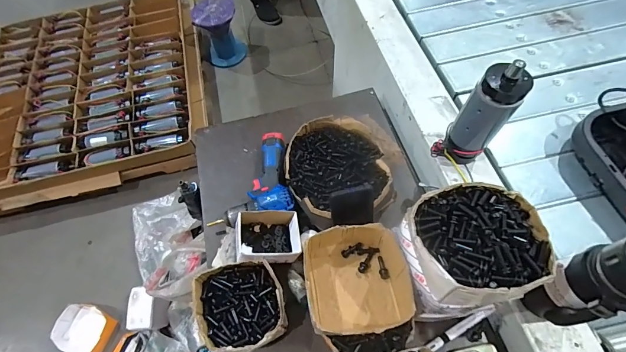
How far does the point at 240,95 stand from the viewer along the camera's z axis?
65.43 inches

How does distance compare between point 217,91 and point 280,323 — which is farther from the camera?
point 217,91

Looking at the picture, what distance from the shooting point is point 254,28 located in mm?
1936

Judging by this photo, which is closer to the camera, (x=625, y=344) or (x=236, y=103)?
(x=625, y=344)

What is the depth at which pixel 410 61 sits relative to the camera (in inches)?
33.12

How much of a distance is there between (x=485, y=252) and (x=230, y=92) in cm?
149.7

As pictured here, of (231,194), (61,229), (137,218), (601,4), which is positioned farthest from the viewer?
(61,229)

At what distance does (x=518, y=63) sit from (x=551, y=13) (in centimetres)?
55.1

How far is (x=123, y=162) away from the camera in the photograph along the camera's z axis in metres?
1.334

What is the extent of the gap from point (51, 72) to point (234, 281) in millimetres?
1632

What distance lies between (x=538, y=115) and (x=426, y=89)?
235mm

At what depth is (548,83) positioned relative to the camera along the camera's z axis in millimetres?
794

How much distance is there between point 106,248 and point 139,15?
123.8cm

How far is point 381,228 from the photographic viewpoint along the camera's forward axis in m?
0.559

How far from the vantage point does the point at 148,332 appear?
1131mm

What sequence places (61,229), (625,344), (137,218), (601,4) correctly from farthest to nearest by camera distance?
(61,229) > (137,218) > (601,4) > (625,344)

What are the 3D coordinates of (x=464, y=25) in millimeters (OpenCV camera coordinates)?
(386, -387, 875)

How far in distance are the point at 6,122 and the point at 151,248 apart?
2.825 ft

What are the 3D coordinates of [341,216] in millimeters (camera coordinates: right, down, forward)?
(51, 75, 632)

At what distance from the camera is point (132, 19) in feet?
5.582

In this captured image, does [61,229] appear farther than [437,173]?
Yes

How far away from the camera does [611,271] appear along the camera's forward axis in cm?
41.5

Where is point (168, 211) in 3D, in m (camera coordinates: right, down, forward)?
(-0.544, 0.132, 1.227)
